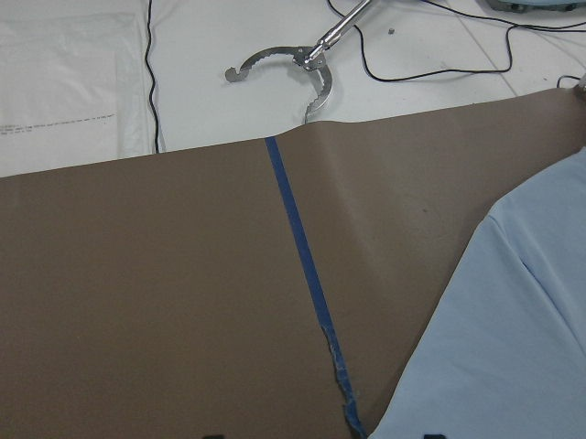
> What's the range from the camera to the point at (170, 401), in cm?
roughly 28.4 centimeters
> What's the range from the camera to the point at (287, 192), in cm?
roughly 38.3 centimeters
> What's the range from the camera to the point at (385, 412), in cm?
roughly 29.5 centimeters
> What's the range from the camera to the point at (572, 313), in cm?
roughly 35.3 centimeters
